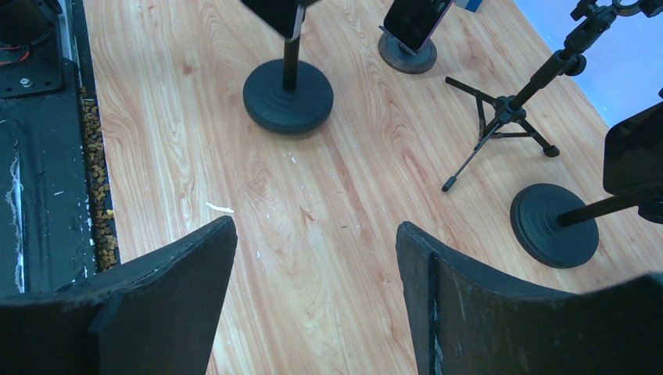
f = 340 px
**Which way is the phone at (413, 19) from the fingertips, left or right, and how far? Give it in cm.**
right by 11.8

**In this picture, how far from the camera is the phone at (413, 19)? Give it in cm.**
44.7

